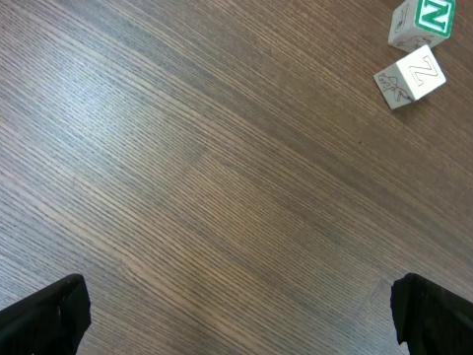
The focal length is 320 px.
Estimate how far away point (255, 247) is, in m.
0.229
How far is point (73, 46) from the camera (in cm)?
21.4
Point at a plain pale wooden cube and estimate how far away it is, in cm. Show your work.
Position in the image: (413, 77)
Edge pixels: (400, 60), (421, 97)
Size in pixels = sqrt((421 - 400)**2 + (97 - 60)**2) = 43 px
Real size ~ 3.0 cm
Distance from the camera = focal length * real size / size in pixels = 320 * 3.0 / 43 = 22.3 cm
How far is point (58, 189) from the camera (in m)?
0.208
